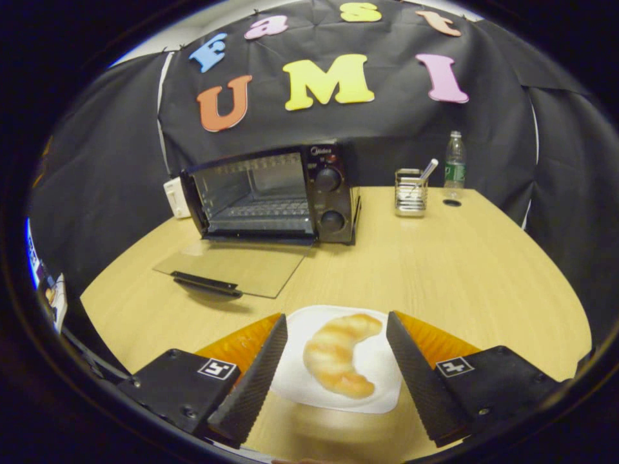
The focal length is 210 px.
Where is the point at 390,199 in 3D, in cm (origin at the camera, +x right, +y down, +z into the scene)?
(21.5, -10.1, 52.0)

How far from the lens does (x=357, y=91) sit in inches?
23.43

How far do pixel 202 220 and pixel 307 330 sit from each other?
0.34m

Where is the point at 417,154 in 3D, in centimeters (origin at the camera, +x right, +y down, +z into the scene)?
(38.9, -32.9, 64.2)

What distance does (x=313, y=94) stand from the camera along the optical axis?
64.4 centimetres

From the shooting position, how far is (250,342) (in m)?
0.10

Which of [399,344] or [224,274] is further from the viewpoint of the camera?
[224,274]

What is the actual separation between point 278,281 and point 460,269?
273 mm

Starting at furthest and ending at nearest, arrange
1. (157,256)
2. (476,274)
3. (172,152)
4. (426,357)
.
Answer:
(172,152), (157,256), (476,274), (426,357)

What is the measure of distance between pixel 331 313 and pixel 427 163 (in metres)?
0.71

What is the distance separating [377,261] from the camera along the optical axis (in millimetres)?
301

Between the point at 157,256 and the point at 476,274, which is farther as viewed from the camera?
the point at 157,256

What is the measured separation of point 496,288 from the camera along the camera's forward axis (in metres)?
0.18

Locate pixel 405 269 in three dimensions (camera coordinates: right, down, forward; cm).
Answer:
(13.7, 6.2, 27.1)

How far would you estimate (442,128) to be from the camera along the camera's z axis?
0.56m

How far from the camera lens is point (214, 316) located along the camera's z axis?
243 millimetres

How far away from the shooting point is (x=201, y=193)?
387 mm

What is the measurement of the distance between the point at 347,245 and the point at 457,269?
7.45 inches

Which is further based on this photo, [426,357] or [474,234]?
[474,234]

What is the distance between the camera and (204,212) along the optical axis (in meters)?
0.41

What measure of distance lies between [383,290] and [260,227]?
0.26 m

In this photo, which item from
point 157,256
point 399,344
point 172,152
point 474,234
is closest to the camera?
point 399,344

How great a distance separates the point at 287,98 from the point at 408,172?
61.1 centimetres
